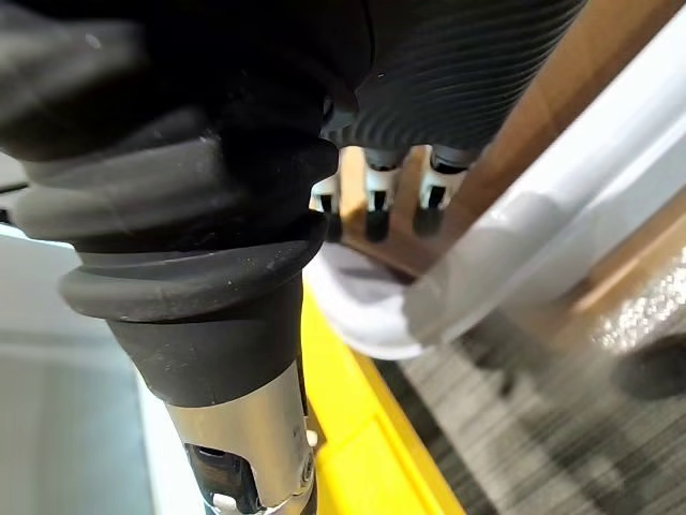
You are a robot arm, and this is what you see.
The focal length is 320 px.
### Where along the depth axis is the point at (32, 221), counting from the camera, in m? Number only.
0.066

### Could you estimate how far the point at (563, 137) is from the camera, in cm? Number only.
12.7

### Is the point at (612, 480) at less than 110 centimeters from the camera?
yes

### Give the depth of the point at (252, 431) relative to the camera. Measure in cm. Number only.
10.8

